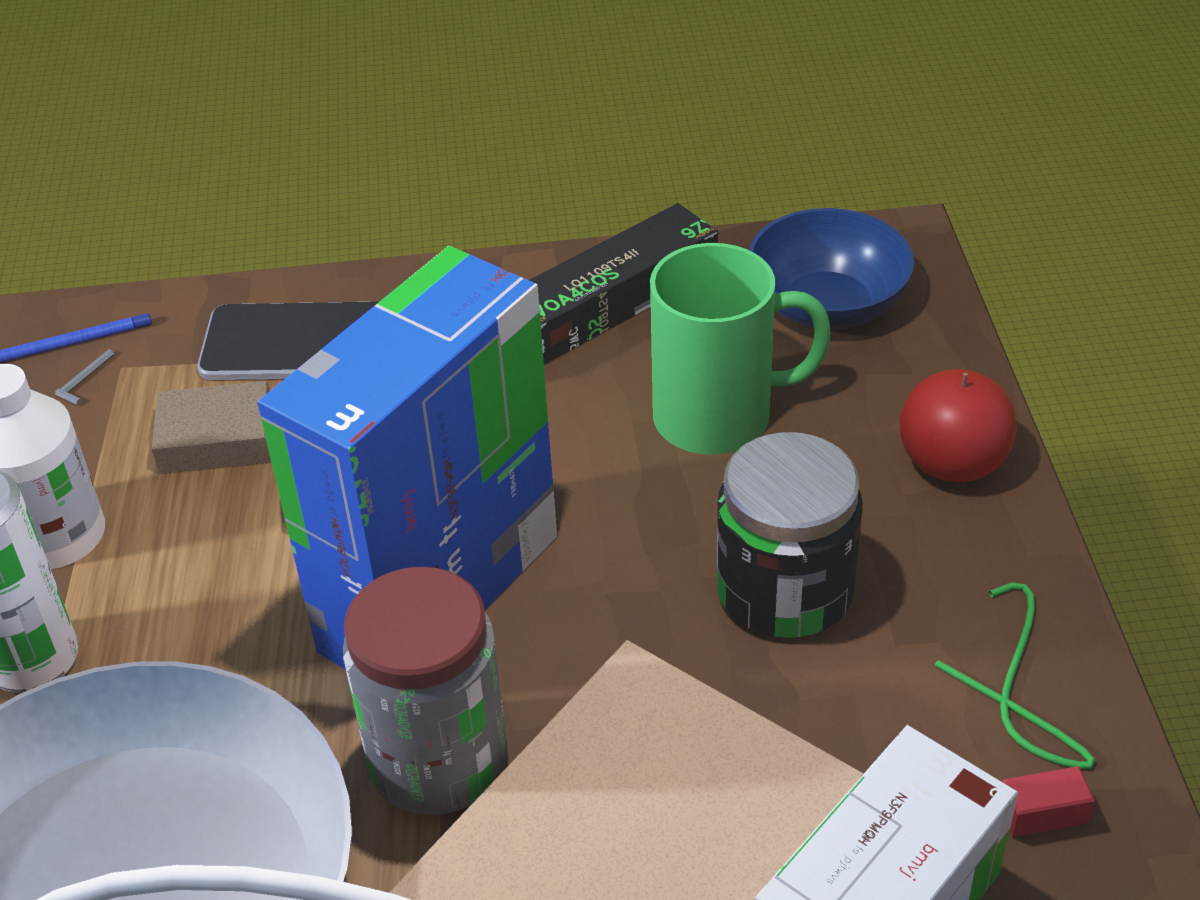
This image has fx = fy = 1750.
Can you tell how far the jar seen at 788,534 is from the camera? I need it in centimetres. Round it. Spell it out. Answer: Ninety-four centimetres
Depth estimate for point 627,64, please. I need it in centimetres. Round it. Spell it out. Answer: Two hundred eighty-five centimetres
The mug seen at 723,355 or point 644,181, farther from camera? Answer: Point 644,181
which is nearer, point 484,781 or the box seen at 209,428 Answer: Point 484,781
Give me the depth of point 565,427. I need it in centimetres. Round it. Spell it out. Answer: One hundred thirteen centimetres
